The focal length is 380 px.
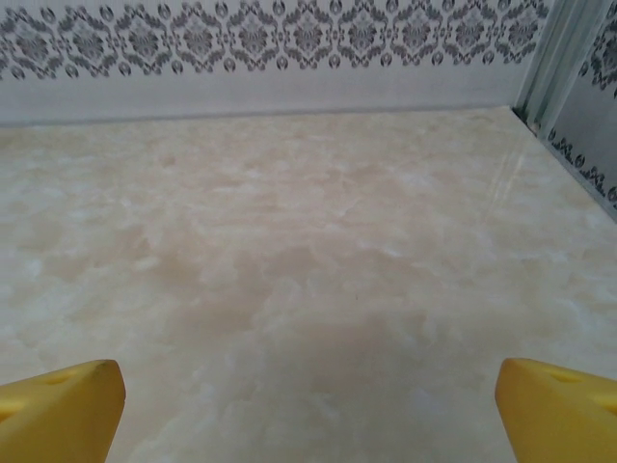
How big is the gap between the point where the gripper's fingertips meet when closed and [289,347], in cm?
13.2

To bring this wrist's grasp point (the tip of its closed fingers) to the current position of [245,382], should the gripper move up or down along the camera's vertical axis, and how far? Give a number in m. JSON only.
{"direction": "down", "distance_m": 0.045}

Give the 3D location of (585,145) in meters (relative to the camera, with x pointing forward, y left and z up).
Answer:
(0.406, -0.300, 0.098)

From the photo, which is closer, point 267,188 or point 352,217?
point 352,217

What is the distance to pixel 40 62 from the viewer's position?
0.416m

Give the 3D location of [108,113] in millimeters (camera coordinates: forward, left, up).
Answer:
(457, 243, 149)

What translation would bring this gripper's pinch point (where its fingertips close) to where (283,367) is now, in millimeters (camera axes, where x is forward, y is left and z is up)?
(119, 14, -39)

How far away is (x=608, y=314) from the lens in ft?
0.766

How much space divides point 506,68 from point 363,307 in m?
0.374

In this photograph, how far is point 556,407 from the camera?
0.073 m

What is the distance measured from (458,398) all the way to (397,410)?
0.110 feet

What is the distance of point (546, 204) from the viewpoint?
0.311 m

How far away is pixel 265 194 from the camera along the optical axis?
0.324 metres

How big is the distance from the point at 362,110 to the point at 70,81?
0.342 metres

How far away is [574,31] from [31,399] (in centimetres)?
52.7

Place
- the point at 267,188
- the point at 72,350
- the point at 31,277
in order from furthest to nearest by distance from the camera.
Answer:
1. the point at 267,188
2. the point at 31,277
3. the point at 72,350

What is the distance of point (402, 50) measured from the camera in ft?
1.399

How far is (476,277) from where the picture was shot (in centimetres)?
25.7

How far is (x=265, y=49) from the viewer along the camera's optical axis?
0.420 meters

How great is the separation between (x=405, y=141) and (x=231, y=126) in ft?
0.604

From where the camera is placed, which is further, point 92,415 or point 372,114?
point 372,114

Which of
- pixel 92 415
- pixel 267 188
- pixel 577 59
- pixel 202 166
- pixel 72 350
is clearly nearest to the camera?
pixel 92 415

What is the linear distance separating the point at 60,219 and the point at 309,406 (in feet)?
0.825

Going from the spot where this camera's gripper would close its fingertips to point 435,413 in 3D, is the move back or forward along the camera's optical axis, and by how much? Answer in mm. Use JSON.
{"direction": "forward", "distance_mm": 100}

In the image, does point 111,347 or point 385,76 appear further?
point 385,76

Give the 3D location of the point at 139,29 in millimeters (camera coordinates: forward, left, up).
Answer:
(400, 180, 220)

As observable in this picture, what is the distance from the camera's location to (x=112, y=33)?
0.401 meters
